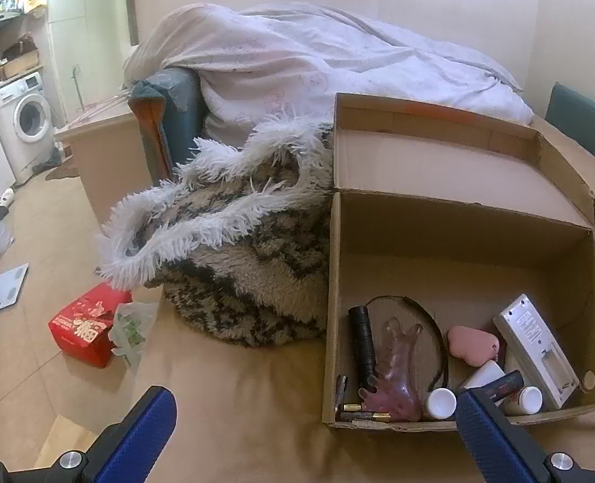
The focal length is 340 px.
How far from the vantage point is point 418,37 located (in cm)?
135.1

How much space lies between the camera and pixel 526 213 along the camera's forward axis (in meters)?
0.26

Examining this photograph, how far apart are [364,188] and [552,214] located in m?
0.20

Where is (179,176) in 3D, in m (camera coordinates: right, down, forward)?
(-0.153, -0.088, 0.413)

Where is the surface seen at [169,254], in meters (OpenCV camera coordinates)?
(-0.129, 0.010, 0.321)

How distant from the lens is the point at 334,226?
256mm

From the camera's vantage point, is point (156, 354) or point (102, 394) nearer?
point (156, 354)

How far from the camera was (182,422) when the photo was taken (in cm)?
26.1

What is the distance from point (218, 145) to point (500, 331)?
39.1 centimetres

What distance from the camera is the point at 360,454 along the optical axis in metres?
0.24

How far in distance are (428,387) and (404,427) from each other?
0.348 ft

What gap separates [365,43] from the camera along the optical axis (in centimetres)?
122.0

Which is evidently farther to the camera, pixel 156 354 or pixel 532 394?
pixel 156 354

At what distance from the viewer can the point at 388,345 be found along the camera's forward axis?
30.4 centimetres

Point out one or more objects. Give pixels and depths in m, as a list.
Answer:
- red box (89, 326): 0.790 m
- white duvet (320, 62): 0.537 m
- black flashlight (364, 342): 0.293 m
- shaggy patterned blanket (238, 258): 0.320 m
- open cardboard box (461, 247): 0.321 m

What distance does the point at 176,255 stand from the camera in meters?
0.32

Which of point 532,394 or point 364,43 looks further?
point 364,43

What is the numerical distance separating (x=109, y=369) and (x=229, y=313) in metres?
0.70
